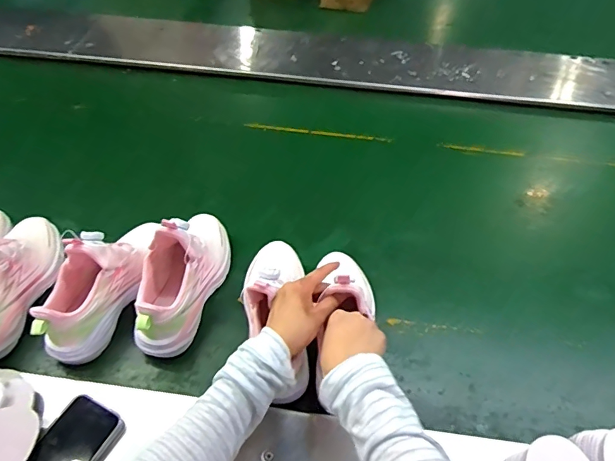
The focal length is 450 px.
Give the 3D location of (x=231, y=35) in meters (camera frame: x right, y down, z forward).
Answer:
(-0.208, -0.532, 1.222)

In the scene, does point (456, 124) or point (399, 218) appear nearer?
point (399, 218)

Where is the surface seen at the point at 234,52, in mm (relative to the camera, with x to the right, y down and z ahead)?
(-200, -488, 1226)

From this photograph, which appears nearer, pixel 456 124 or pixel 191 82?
pixel 456 124

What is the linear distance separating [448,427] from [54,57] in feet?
3.990

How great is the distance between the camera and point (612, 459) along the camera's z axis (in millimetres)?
458

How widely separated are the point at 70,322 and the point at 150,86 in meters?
0.704

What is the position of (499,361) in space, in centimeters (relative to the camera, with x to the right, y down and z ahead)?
(27.7, 19.0, 64.8)

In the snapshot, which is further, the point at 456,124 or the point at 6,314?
the point at 456,124

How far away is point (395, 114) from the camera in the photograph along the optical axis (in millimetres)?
1046

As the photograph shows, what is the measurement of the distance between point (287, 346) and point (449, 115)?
74.6 centimetres

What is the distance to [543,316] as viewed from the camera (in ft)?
2.294

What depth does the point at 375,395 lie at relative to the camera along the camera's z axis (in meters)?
0.438

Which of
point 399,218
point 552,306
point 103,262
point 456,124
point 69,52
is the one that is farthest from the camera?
point 69,52

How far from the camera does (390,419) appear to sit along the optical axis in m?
0.413

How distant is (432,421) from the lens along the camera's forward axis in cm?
60.0

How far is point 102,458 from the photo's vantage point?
52.1 cm

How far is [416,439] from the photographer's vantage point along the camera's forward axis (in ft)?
1.302

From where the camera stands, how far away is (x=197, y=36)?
1233 mm

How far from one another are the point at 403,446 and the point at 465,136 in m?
0.760

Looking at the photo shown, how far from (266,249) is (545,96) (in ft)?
2.687

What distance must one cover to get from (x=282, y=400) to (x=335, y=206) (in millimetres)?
398

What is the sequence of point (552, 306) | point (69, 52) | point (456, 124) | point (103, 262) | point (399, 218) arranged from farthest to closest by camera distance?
1. point (69, 52)
2. point (456, 124)
3. point (399, 218)
4. point (552, 306)
5. point (103, 262)
